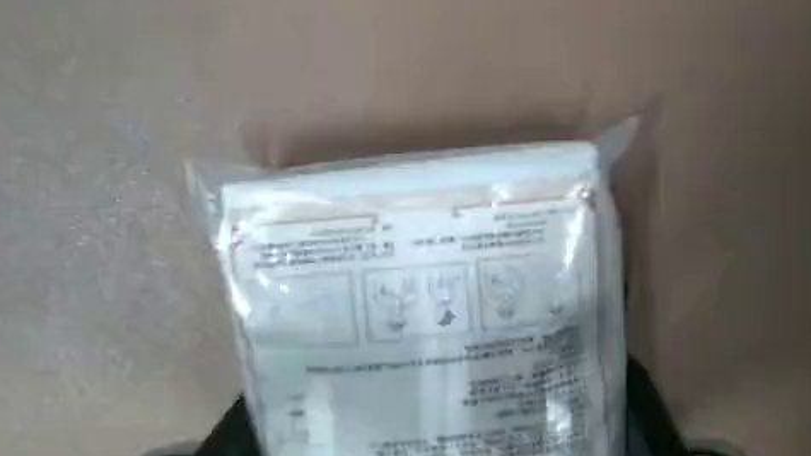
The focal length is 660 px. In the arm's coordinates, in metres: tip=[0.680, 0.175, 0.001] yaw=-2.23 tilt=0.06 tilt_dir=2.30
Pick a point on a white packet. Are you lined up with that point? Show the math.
White packet: at (431, 337)
Going straight down, the gripper lands at: (457, 381)
Gap right in the image ≈ -0.001 m
Gap up in the image ≈ 0.029 m
Image right, in the arm's axes = (cos(yaw), sin(yaw)) = (cos(-2.23), sin(-2.23)) = (-0.612, -0.790)
Image up, in the arm's axes = (-sin(yaw), cos(yaw)) = (0.790, -0.612)
Move = gap right × image right + gap up × image up = -0.001 × (-0.612, -0.790) + 0.029 × (0.790, -0.612) = (0.024, -0.017) m
Goal = tip + move = (0.680, 0.175) + (0.024, -0.017) = (0.704, 0.158) m
Length of the move = √(0.024² + (-0.017)²) = 0.029 m
Lined up (within 0.02 m)? 0.029 ≥ 0.02, so no
